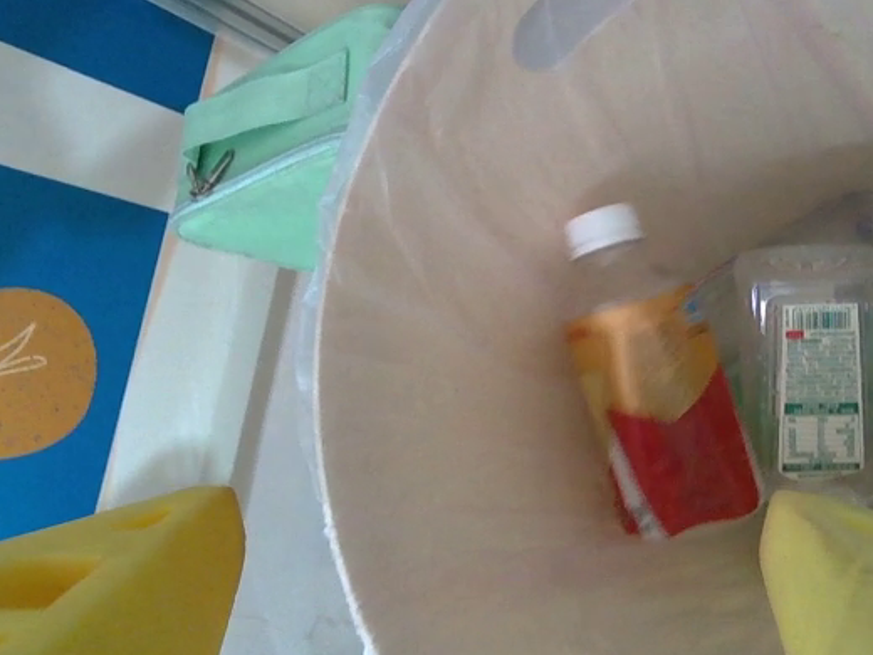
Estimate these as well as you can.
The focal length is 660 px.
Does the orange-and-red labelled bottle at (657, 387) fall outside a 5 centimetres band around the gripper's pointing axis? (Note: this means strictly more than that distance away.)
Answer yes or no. Yes
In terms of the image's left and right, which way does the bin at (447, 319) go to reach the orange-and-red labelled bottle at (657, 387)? Right
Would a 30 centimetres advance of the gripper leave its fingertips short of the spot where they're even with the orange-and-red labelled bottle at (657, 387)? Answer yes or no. No
